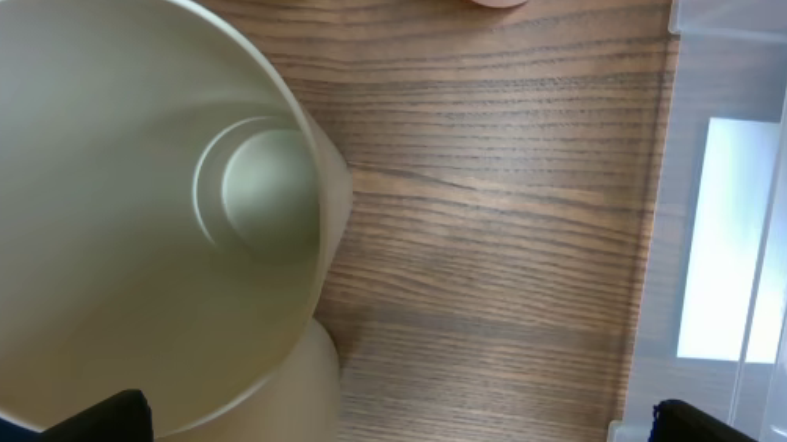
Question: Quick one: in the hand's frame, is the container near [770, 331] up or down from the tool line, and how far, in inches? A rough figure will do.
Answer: Down 4 inches

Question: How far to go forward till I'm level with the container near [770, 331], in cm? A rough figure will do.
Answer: 15 centimetres

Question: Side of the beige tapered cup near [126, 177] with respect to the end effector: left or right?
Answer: Left

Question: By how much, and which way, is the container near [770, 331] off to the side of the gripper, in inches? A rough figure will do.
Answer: Right 8 inches

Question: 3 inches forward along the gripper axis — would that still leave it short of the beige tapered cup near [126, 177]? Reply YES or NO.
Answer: YES

